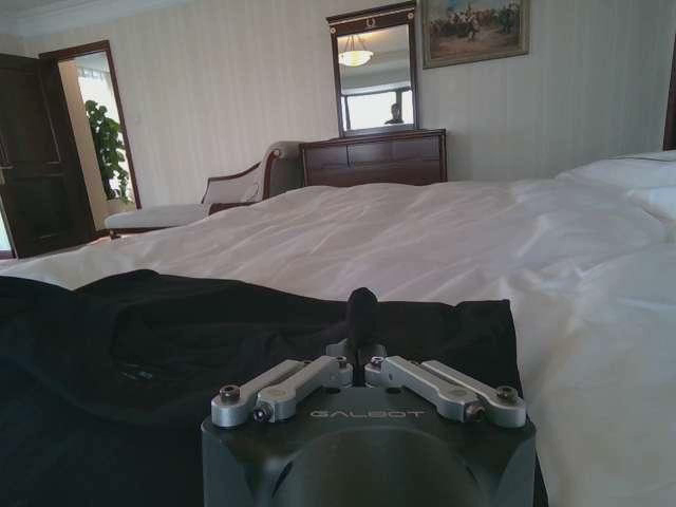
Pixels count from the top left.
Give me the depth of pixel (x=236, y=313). 447 millimeters
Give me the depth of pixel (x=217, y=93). 3974 millimeters
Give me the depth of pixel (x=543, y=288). 475 millimeters
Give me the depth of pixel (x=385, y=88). 3514 millimeters
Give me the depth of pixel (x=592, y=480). 226 millimeters
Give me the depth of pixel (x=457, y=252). 637 millimeters
